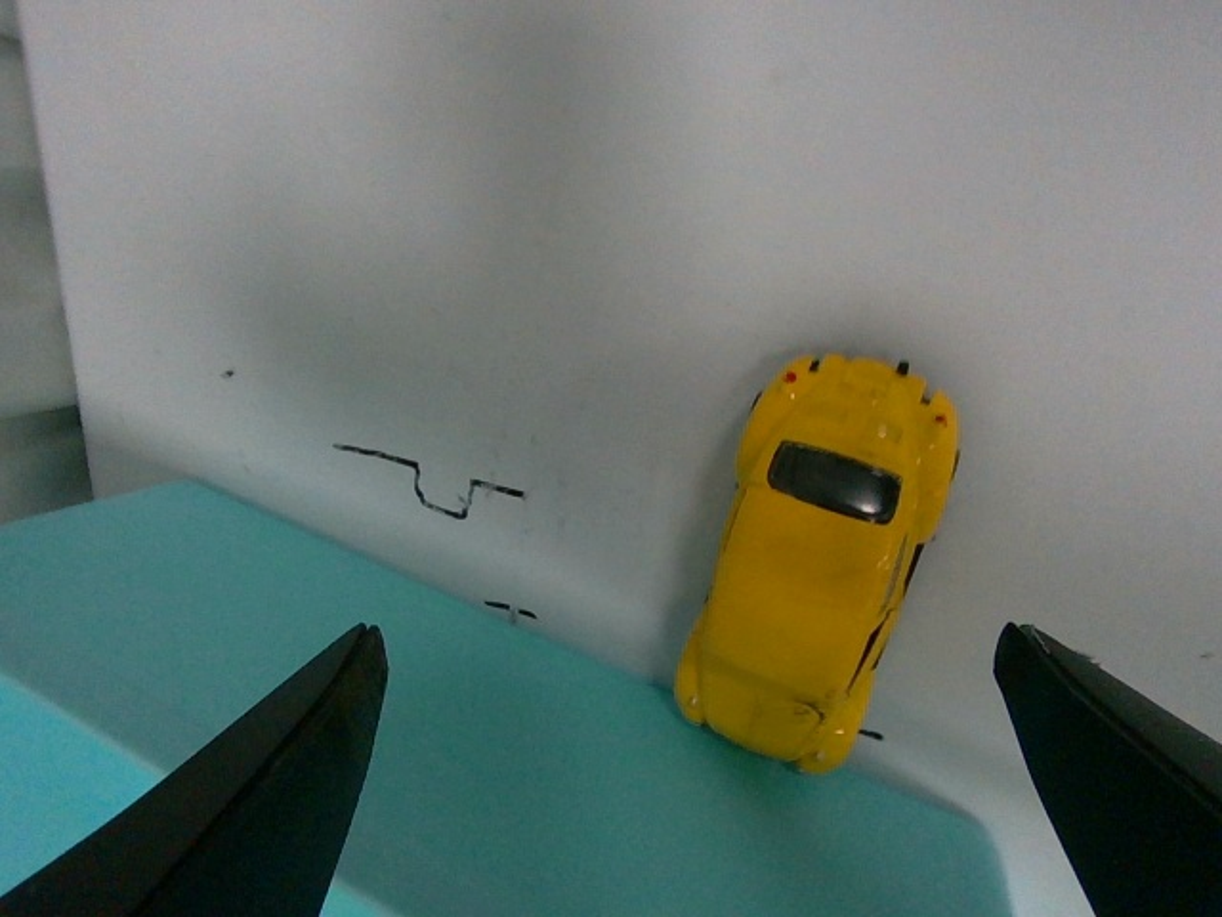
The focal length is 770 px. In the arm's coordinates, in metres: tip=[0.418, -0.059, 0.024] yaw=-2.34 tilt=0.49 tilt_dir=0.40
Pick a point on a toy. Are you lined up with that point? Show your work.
Toy: pixel (827, 554)
Where the gripper would land: (790, 482)
Offset right in the picture ≈ 0.010 m
Offset up in the picture ≈ -0.011 m
Picture right, in the arm's axes = (cos(yaw), sin(yaw)) = (cos(-2.34), sin(-2.34)) = (-0.696, -0.718)
Picture up, in the arm's axes = (-sin(yaw), cos(yaw)) = (0.718, -0.696)
Move = offset right × picture right + offset up × picture up = 0.010 × (-0.696, -0.718) + (-0.011) × (0.718, -0.696) = (-0.015, 0.000) m
New position = tip + move = (0.418, -0.059) + (-0.015, 0.000) = (0.403, -0.059) m
Length of the move = √((-0.015)² + 0.000²) = 0.015 m
Lined up (within 0.02 m)? 0.015 < 0.02, so yes
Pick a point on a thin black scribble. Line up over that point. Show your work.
Thin black scribble: pixel (419, 491)
Where the gripper would land: (790, 482)
Offset right in the picture ≈ -0.120 m
Offset up in the picture ≈ -0.034 m
Picture right, in the arm's axes = (cos(yaw), sin(yaw)) = (cos(-2.34), sin(-2.34)) = (-0.696, -0.718)
Picture up, in the arm's axes = (-sin(yaw), cos(yaw)) = (0.718, -0.696)
Move = offset right × picture right + offset up × picture up = -0.120 × (-0.696, -0.718) + (-0.034) × (0.718, -0.696) = (0.059, 0.110) m
New position = tip + move = (0.418, -0.059) + (0.059, 0.110) = (0.477, 0.051) m
Length of the move = √(0.059² + 0.110²) = 0.125 m
Lined up to begin with (within 0.02 m)? 0.125 ≥ 0.02, so no
